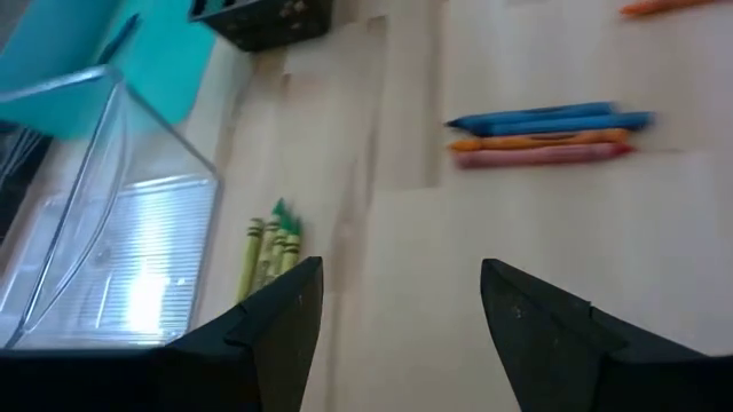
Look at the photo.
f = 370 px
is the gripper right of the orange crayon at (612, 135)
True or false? False
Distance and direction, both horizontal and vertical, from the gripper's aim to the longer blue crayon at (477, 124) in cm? 5.4 right; 2.7 up
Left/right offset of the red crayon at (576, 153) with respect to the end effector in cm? 10.0 right
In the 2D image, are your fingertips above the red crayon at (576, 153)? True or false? False
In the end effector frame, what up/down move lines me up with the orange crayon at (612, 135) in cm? 2.6 up
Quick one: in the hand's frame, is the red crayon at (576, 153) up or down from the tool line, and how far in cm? 1.6 up
